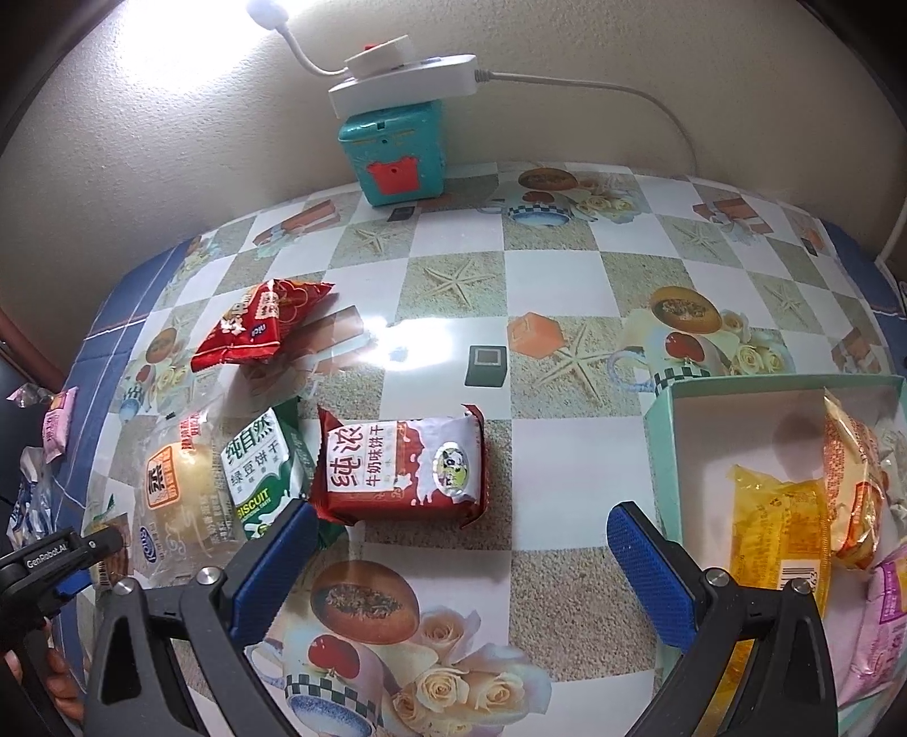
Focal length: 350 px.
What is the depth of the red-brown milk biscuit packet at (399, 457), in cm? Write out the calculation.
Physical span ≈ 4.0 cm
Edge pixels: (399, 421), (400, 519)
Apparent span = √((400 − 399)² + (519 − 421)²) = 98 px
Depth = focal length × physical span ÷ apparent span = 350 × 4.0 ÷ 98 = 14.3 cm
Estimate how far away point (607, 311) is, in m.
0.18
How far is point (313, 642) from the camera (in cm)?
12.3
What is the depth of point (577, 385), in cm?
16.7
